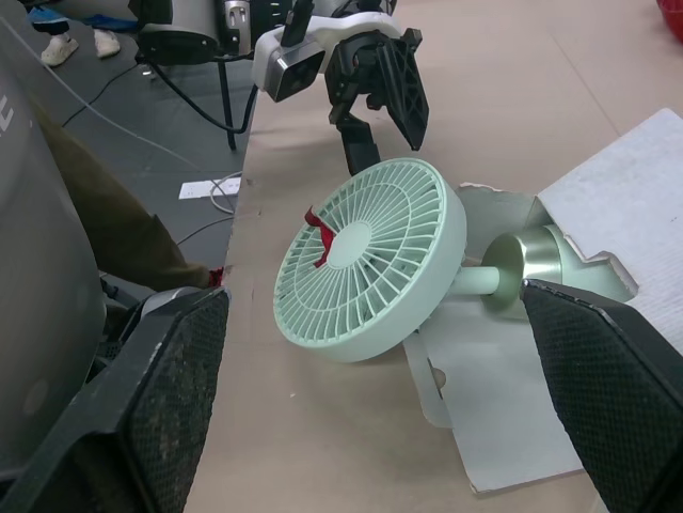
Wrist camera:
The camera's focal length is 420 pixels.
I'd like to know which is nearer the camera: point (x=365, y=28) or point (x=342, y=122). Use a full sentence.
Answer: From the camera's viewpoint, the closer of point (x=365, y=28) and point (x=342, y=122) is point (x=365, y=28).
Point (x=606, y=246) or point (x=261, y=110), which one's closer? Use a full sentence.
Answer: Measured from the camera, the closer of point (x=261, y=110) and point (x=606, y=246) is point (x=606, y=246).
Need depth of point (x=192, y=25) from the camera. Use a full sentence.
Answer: In this image, the depth of point (x=192, y=25) is roughly 11.7 inches.
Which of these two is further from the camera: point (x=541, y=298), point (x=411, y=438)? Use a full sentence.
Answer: Of the pair point (x=541, y=298) and point (x=411, y=438), the one farther out is point (x=411, y=438).
